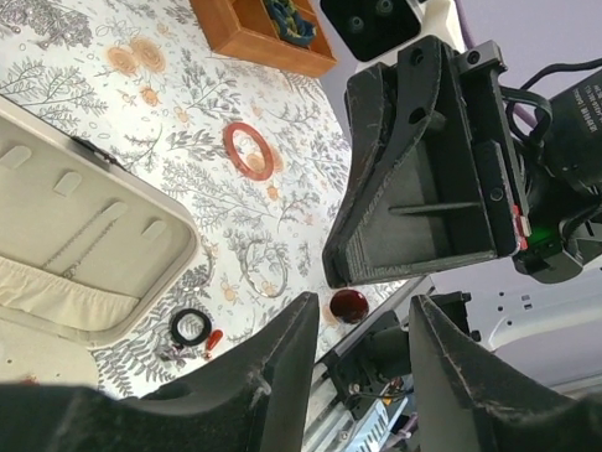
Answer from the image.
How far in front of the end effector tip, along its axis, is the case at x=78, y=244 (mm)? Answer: 91 mm from the fingertips.
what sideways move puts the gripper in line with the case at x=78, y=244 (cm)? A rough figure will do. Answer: 16 cm to the left or so.
